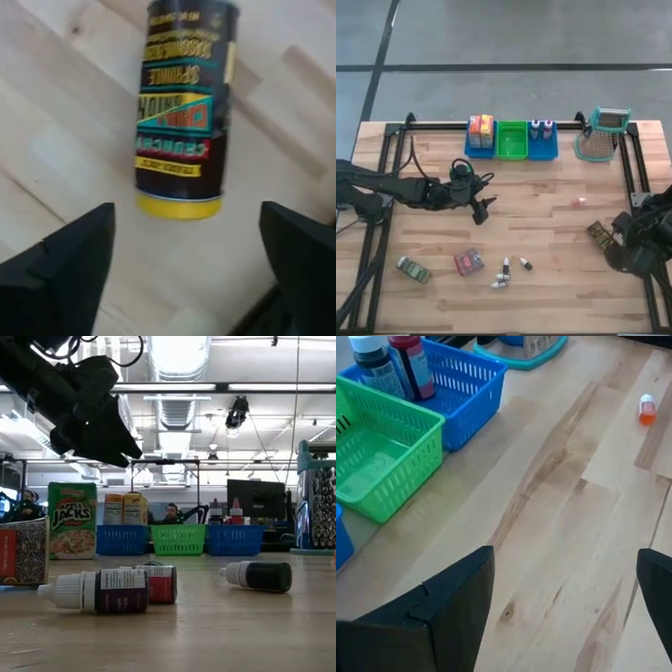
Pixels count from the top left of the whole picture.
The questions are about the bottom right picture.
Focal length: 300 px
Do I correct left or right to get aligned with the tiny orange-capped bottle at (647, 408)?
right
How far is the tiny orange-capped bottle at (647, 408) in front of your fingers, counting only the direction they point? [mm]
284
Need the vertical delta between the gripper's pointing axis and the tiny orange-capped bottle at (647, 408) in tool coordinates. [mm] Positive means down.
-43
